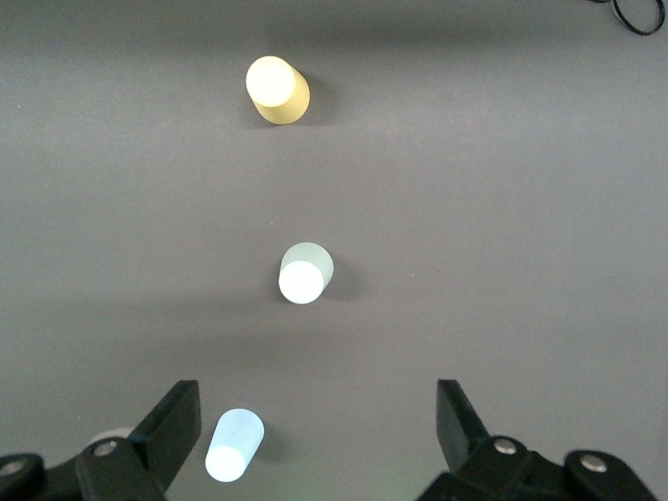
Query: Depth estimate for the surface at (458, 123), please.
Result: About 550 millimeters
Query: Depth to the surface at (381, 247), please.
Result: About 586 millimeters
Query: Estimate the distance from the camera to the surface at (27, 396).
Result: About 647 millimeters
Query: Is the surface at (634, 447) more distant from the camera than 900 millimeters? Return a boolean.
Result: False
